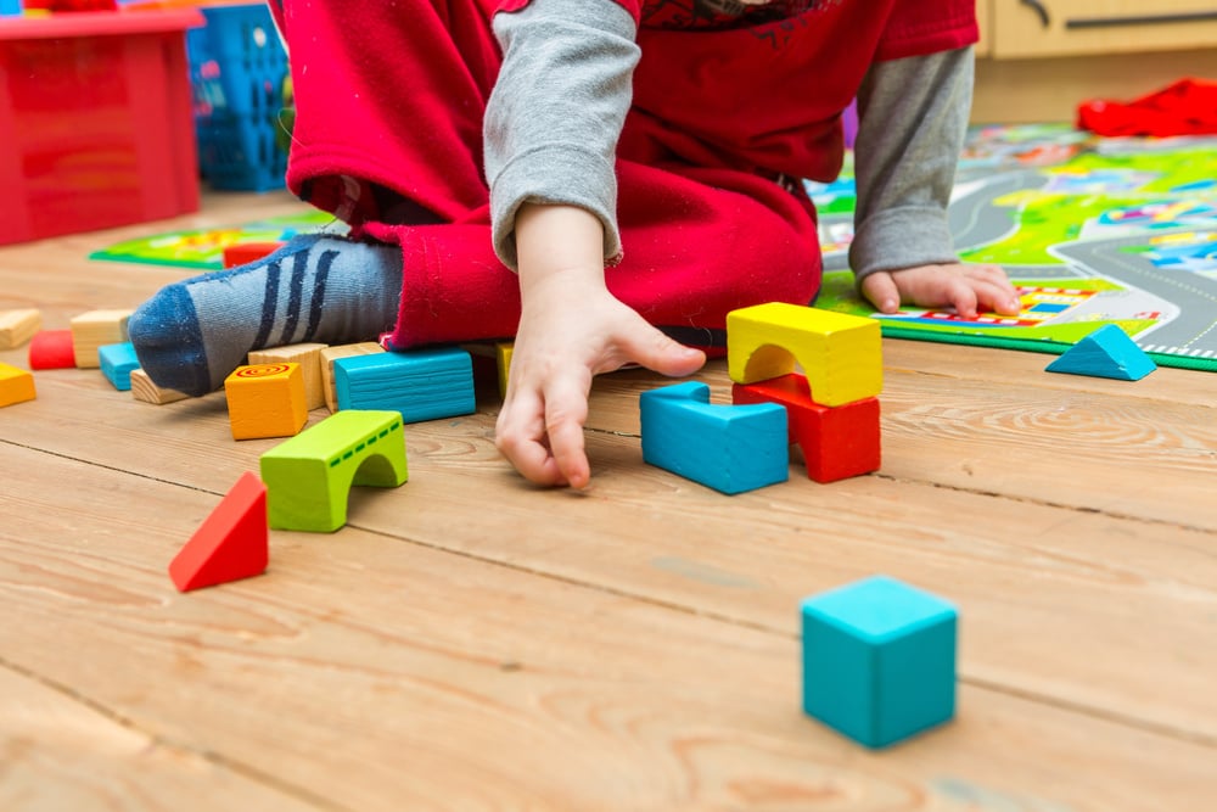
[request] Distance, the green arch block at (332,468) to the blue striped sock at (267,308) in millimetres? Return JSON.
[reply] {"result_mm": 196}
[request] between the turquoise cube block at (879,660) and the yellow arch block at (807,346) which is further from camera
Return JSON.
[reply] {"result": "yellow arch block"}
[request] Is the blue striped sock nearer to the camera than the red rectangular block at (822,427), or the other way round? Return JSON.
[reply] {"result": "red rectangular block"}
[request] How far would I have to move to get from the red rectangular block at (822,427) to the turquoise cube block at (879,660) in a straight line in millimetres? Return JSON.
[reply] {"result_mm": 181}
